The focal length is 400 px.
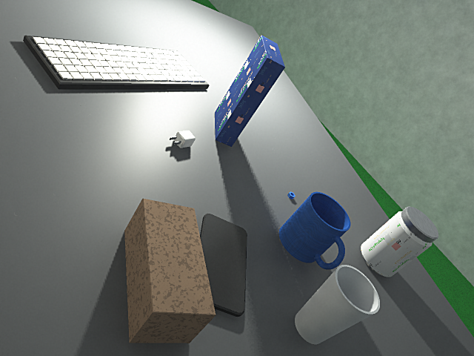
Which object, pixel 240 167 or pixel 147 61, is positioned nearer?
pixel 240 167

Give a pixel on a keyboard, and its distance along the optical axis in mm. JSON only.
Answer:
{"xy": [112, 65], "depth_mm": 750}

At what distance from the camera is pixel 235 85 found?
78.9cm

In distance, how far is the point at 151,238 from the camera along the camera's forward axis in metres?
0.44

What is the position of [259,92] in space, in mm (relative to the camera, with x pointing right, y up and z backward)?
(41, 154, -721)

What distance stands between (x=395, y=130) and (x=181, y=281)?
9.412ft

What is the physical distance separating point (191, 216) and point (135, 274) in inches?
3.88

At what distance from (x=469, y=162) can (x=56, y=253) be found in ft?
9.24

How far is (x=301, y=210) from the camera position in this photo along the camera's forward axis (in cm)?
64.2

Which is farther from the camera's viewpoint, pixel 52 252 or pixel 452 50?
pixel 452 50

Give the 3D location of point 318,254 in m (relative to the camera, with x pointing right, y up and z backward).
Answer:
(0.132, -0.123, -0.649)

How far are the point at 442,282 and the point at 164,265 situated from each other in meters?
2.55

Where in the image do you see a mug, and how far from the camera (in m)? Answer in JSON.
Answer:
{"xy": [315, 232], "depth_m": 0.620}

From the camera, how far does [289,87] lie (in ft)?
4.01

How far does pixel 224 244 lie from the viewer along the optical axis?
1.905ft

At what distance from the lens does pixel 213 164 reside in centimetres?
72.4

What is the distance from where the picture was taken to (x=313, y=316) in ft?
1.71

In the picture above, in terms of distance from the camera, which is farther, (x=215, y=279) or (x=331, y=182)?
(x=331, y=182)

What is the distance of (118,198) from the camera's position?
55.0 cm
